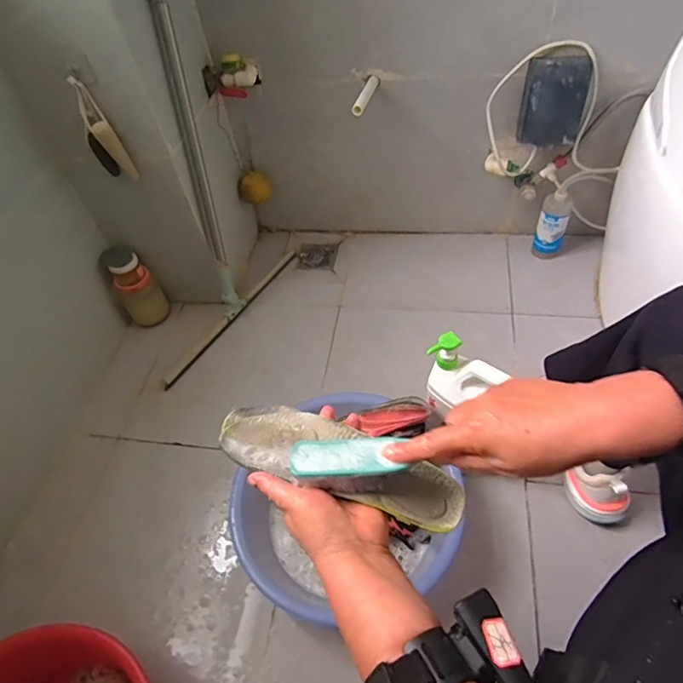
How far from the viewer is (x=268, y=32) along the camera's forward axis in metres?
0.95

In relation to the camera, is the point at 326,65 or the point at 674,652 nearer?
the point at 674,652

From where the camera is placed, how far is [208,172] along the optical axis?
1.00 meters

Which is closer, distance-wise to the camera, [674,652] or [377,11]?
[674,652]

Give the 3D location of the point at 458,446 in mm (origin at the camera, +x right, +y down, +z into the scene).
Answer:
(89, 80, 367)

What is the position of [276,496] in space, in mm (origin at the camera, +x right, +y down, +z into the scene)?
(-55, 131, 408)

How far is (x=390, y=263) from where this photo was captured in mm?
1206

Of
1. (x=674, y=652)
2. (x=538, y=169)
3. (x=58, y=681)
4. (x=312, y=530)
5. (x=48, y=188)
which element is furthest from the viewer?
(x=538, y=169)

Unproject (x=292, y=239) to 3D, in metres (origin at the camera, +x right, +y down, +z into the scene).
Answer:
(-0.135, -0.281, 1.337)

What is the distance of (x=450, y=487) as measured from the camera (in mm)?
435

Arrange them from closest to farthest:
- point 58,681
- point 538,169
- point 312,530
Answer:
point 312,530
point 58,681
point 538,169

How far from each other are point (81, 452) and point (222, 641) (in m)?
0.47

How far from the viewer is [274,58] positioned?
984mm

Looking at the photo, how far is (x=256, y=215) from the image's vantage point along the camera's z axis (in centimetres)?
132.2

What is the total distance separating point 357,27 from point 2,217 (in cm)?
75.1

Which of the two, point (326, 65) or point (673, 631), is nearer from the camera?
point (673, 631)

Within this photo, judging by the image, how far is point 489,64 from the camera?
0.97m

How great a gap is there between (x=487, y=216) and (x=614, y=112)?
33.8 centimetres

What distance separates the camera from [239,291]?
3.820ft

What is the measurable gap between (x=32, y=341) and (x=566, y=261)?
117.6cm

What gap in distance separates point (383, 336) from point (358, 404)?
0.27m

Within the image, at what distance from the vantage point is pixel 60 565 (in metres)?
0.86

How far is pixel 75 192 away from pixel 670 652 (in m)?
1.10
